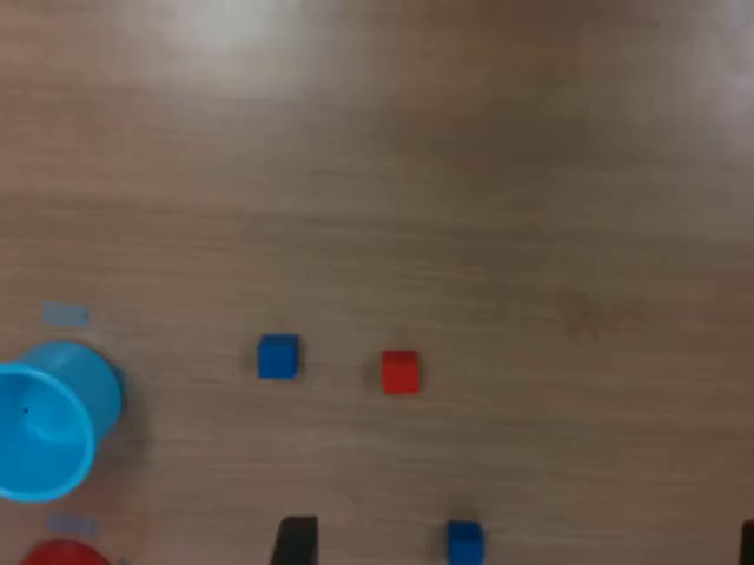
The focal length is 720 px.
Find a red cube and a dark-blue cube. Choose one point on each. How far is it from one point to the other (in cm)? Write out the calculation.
Red cube: at (398, 364), depth ≈ 51.3 cm
Dark-blue cube: at (276, 352), depth ≈ 50.9 cm
Difference in the image plane ≈ 8.7 cm
Depth difference = 51.3 - 50.9 = 0.4 cm
Distance = √(difference in the image plane² + depth difference²) = √(8.7² + 0.4²) = 8.7 cm
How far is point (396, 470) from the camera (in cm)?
56.1
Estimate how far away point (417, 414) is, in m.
0.549
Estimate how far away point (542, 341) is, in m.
0.532
